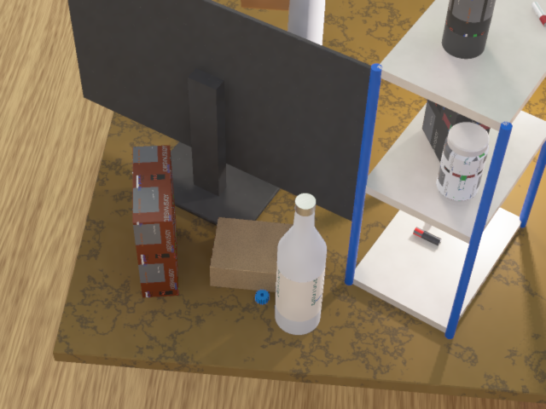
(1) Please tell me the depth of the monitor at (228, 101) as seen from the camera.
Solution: 5.9ft from the camera.
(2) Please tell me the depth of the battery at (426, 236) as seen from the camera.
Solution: 6.2ft from the camera.
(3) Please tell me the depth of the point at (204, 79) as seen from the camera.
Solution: 5.8ft from the camera.
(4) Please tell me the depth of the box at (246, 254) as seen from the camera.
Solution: 5.9ft from the camera.
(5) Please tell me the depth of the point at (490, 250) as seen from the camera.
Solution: 6.2ft from the camera.
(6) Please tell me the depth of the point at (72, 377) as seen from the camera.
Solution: 9.1ft from the camera.
